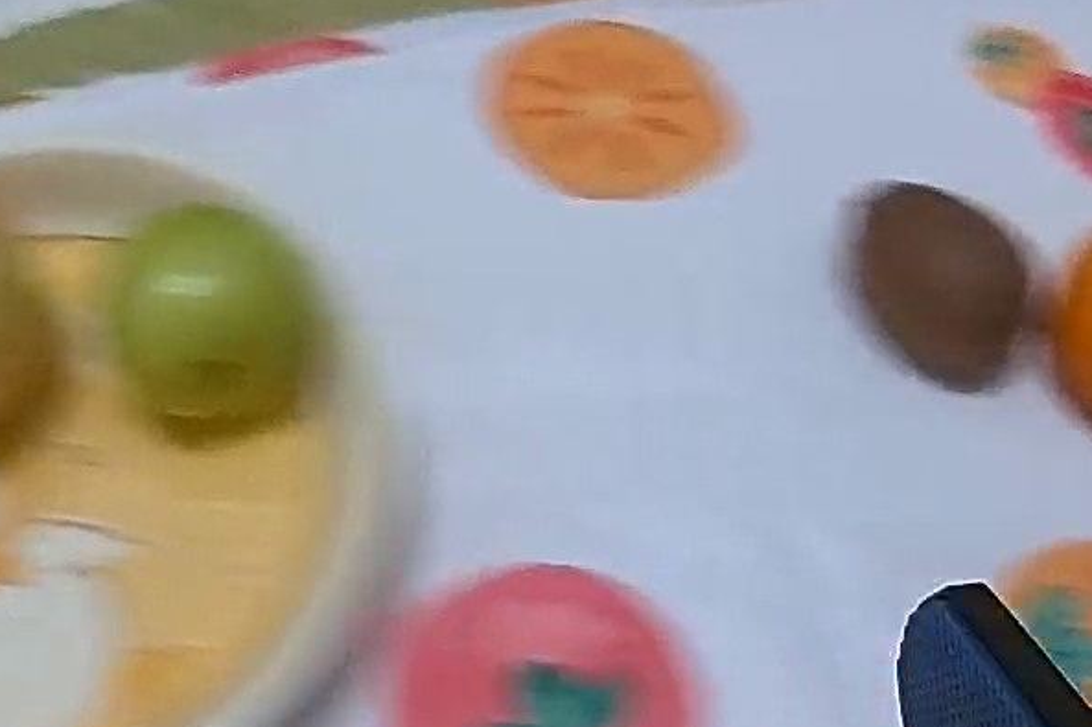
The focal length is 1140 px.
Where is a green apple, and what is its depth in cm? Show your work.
Location: (212, 310)
Endpoints: (198, 426), (227, 207)
Size in pixels = √((227 - 198)² + (426 - 207)²) = 221 px
Actual size ≈ 5.5 cm
Depth = focal length · actual size / size in pixels = 1140 · 5.5 / 221 = 28.4 cm
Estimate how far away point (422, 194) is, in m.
0.349
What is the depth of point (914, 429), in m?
0.295
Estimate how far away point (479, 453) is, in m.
0.294
